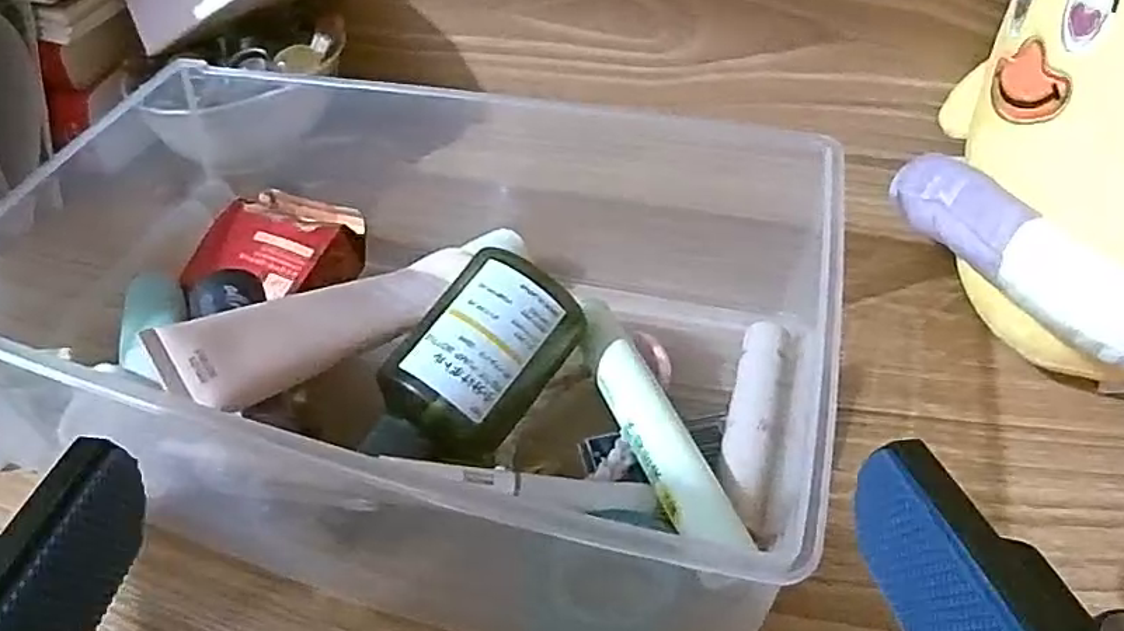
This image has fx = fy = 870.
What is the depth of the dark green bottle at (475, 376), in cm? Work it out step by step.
Physical span ≈ 3.9 cm
Endpoints: (414, 328), (524, 415)
Span in the image = √((524 − 414)² + (415 − 328)²) = 140 px
Depth = focal length × physical span / span in the image = 870 × 3.9 / 140 = 24.2 cm
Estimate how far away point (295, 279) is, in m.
0.30
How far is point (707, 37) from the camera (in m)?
0.38
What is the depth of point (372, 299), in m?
0.27
